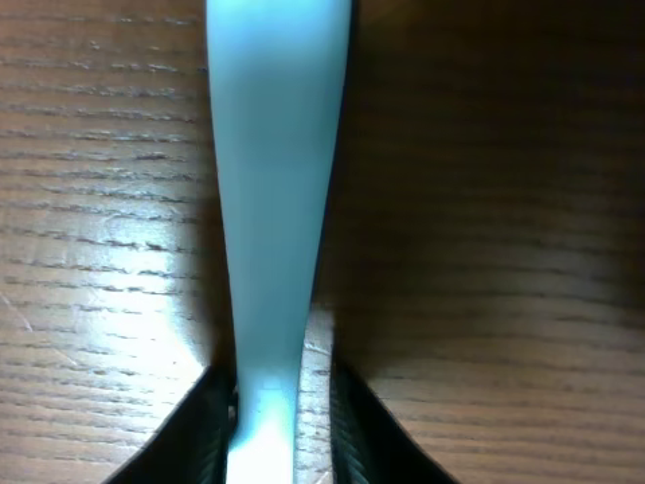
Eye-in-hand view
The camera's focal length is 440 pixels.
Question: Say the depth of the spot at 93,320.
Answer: 0.087 m

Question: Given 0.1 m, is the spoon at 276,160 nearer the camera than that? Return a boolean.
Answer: true

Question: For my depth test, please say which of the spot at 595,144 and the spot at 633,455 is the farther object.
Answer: the spot at 633,455

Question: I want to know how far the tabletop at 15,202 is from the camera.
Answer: 0.079 m

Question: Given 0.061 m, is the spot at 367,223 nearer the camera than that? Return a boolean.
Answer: false

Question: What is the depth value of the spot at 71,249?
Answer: 0.081 m

